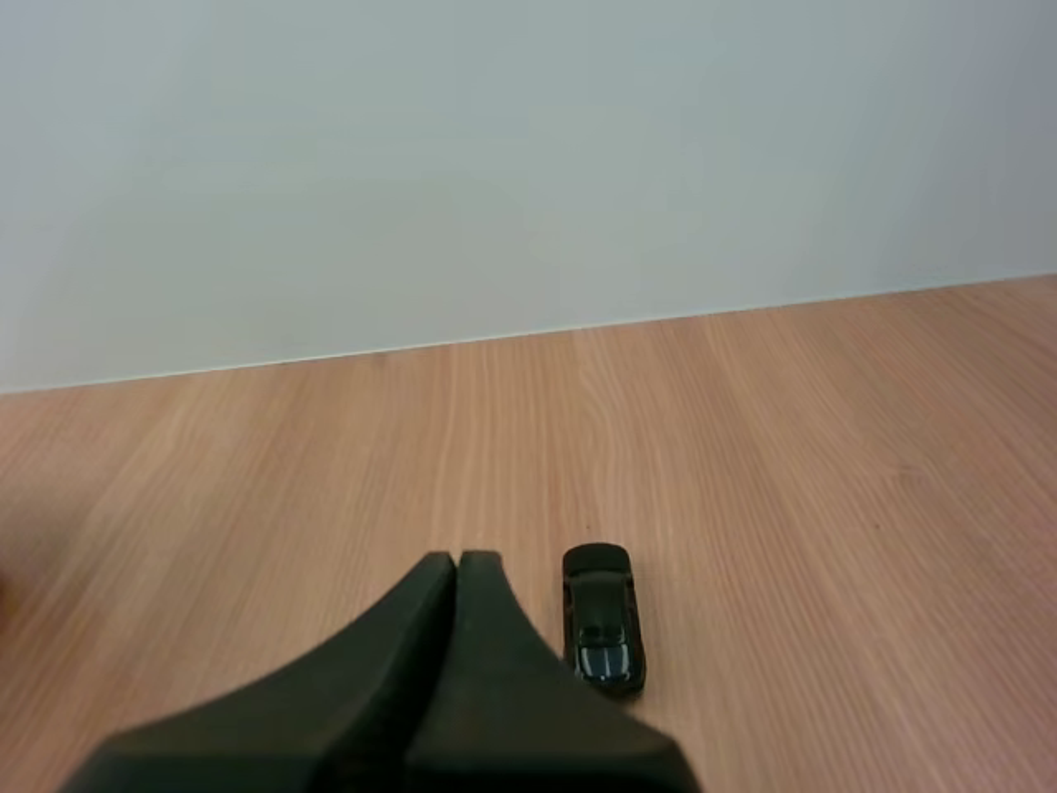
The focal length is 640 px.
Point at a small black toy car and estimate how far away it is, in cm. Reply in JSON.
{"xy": [603, 620], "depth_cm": 22.9}
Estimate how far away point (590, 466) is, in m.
0.322
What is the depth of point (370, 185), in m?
0.375
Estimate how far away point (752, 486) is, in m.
0.298
